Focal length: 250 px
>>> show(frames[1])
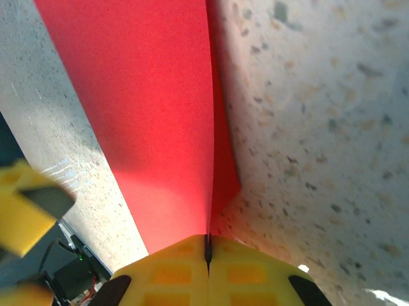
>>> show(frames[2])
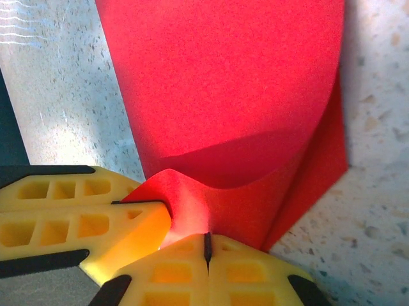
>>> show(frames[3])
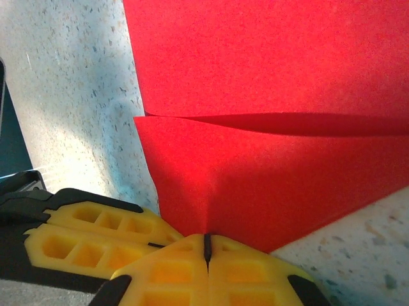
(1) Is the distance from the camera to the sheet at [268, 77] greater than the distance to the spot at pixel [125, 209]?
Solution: no
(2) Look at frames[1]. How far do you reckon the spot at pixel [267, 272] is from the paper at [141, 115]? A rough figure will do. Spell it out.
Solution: seventy-nine millimetres
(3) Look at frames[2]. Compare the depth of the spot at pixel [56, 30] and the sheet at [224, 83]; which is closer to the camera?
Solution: the sheet at [224, 83]
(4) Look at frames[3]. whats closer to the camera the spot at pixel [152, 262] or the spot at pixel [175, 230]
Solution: the spot at pixel [152, 262]
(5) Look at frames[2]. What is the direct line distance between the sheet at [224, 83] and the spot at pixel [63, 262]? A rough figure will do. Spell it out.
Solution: seventy-three millimetres
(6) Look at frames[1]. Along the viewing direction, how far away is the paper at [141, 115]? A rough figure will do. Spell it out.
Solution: one hundred ten millimetres
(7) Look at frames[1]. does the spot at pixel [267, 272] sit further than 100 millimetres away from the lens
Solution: no
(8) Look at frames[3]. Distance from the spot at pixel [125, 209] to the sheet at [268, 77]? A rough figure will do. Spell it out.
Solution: eighty-nine millimetres
